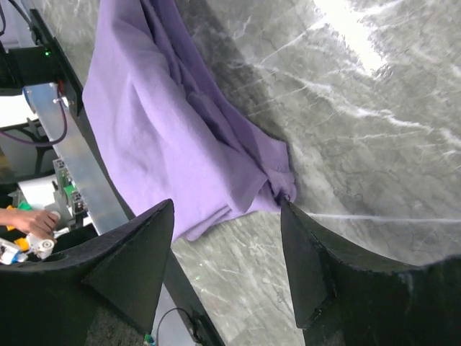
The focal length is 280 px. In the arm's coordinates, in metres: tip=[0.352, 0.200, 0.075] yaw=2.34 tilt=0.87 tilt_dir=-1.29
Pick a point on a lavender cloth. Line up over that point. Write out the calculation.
Lavender cloth: at (173, 140)
Spot straight below the gripper: (290, 171)
Offset right in the picture ≈ -0.057 m
Offset up in the picture ≈ 0.017 m
Picture right, in the arm's axes = (cos(yaw), sin(yaw)) = (cos(2.34), sin(2.34)) = (-0.696, 0.718)
Picture up, in the arm's axes = (-sin(yaw), cos(yaw)) = (-0.718, -0.696)
Move = offset right · picture right + offset up · picture up = -0.057 · (-0.696, 0.718) + 0.017 · (-0.718, -0.696) = (0.027, -0.053) m
Goal = tip + move = (0.352, 0.200) + (0.027, -0.053) = (0.379, 0.147) m
Distance to move = √(0.027² + (-0.053)²) = 0.059 m
Lined up to begin with (within 0.02 m)? 0.059 ≥ 0.02, so no
